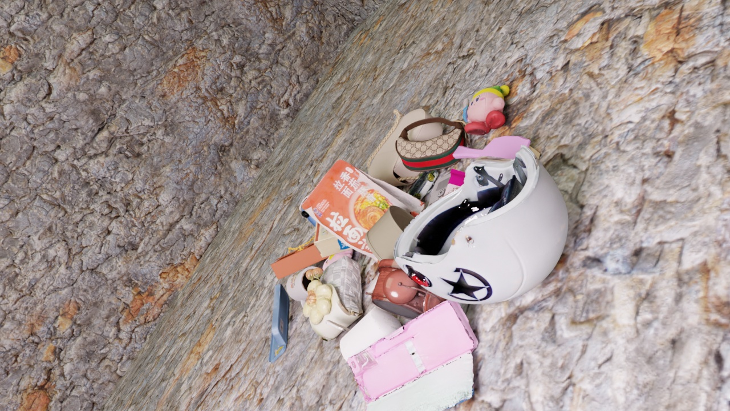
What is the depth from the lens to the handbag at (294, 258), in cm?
139.9
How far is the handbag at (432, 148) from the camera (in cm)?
119.7
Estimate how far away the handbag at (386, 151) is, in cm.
134.8
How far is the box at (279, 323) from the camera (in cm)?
136.3
